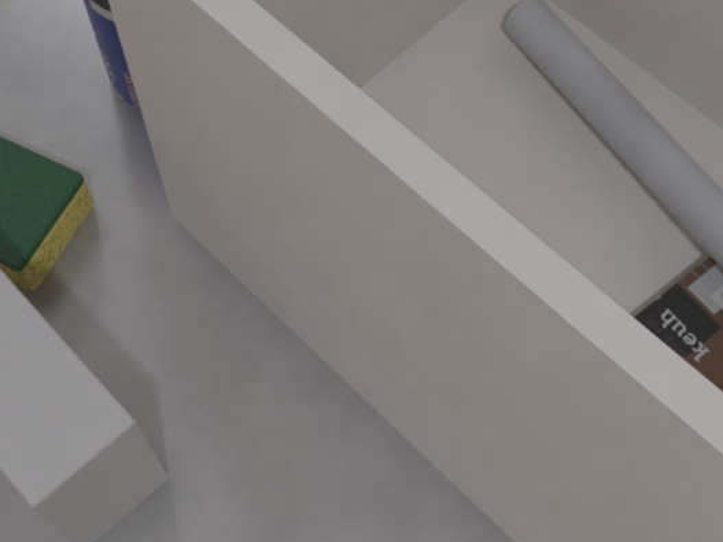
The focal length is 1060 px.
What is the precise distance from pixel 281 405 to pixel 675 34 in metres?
0.280

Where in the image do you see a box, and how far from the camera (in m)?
(17, 387), 0.414 m

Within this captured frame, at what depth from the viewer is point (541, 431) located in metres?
0.362

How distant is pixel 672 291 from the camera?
52.0cm

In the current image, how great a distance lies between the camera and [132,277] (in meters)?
0.534

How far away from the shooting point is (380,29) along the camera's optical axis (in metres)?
0.552

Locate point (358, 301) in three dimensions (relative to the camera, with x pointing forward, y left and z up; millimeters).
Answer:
(415, 1, -12)

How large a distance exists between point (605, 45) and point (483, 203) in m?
0.328

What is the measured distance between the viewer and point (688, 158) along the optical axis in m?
0.518

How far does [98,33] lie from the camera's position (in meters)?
0.527

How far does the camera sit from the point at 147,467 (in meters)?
0.458

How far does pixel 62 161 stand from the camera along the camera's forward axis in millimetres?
562

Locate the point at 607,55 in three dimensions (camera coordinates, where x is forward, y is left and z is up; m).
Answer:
(0.595, -0.138, 0.121)
